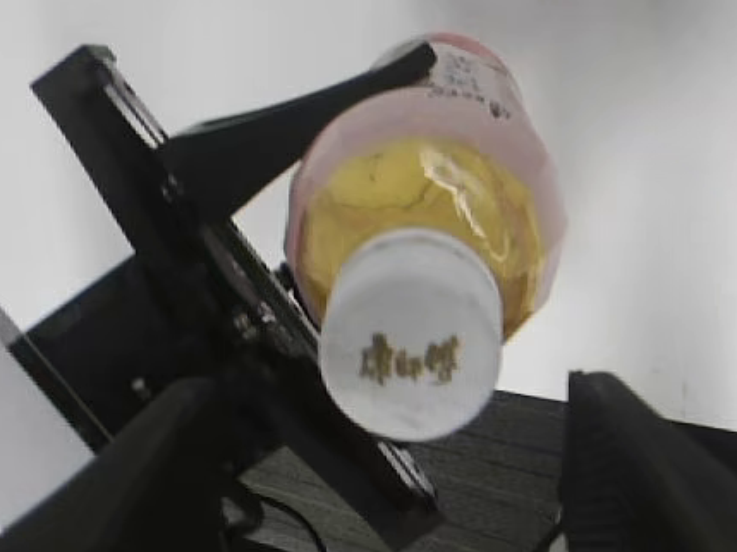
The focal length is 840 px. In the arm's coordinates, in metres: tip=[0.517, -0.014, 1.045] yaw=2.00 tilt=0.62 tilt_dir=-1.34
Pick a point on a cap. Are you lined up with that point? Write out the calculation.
Cap: at (413, 336)
Spot straight below the gripper: (430, 408)
Gap right in the image ≈ -0.004 m
Gap up in the image ≈ 0.011 m
Image right, in the arm's axes = (cos(yaw), sin(yaw)) = (cos(2.00), sin(2.00)) = (-0.416, 0.909)
Image up, in the arm's axes = (-sin(yaw), cos(yaw)) = (-0.909, -0.416)
Move = gap right · image right + gap up · image up = -0.004 · (-0.416, 0.909) + 0.011 · (-0.909, -0.416) = (-0.008, -0.008) m
Target = tip + move = (0.517, -0.014) + (-0.008, -0.008) = (0.509, -0.022) m
Length of the move = √((-0.008)² + (-0.008)²) = 0.011 m
Lined up (within 0.02 m)? 0.011 < 0.02, so yes
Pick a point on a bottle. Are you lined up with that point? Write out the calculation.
Bottle: at (433, 214)
Spot straight below the gripper: (430, 408)
Gap right in the image ≈ -0.015 m
Gap up in the image ≈ 0.023 m
Image right, in the arm's axes = (cos(yaw), sin(yaw)) = (cos(2.00), sin(2.00)) = (-0.416, 0.909)
Image up, in the arm's axes = (-sin(yaw), cos(yaw)) = (-0.909, -0.416)
Move = gap right · image right + gap up · image up = -0.015 · (-0.416, 0.909) + 0.023 · (-0.909, -0.416) = (-0.015, -0.023) m
Target = tip + move = (0.517, -0.014) + (-0.015, -0.023) = (0.502, -0.037) m
Length of the move = √((-0.015)² + (-0.023)²) = 0.027 m
Lined up (within 0.02 m)? 0.027 ≥ 0.02, so no
